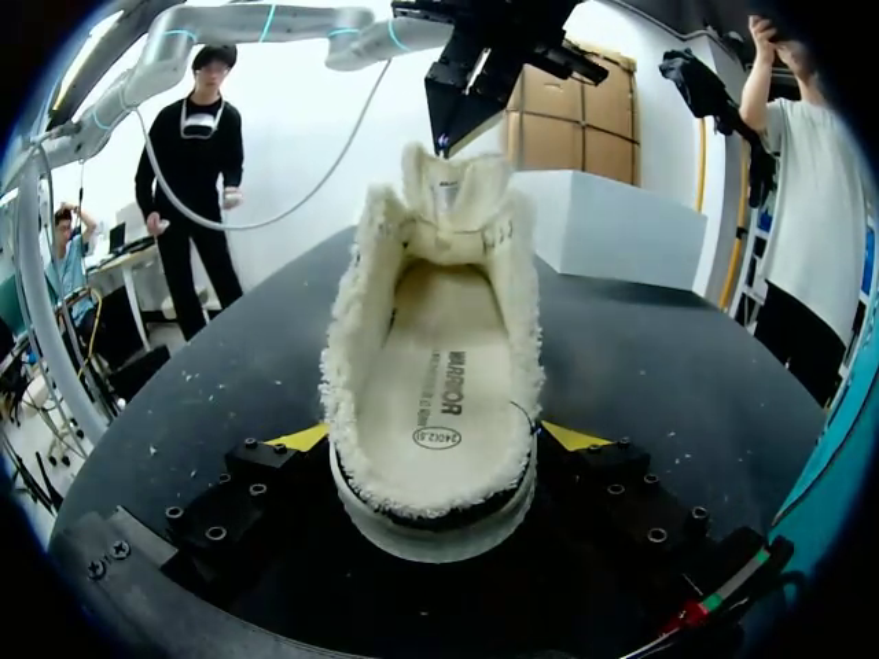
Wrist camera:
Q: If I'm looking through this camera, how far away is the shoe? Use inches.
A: Depth: 5.0 inches.
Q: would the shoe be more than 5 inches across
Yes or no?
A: No.
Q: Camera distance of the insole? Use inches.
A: Around 4.4 inches.
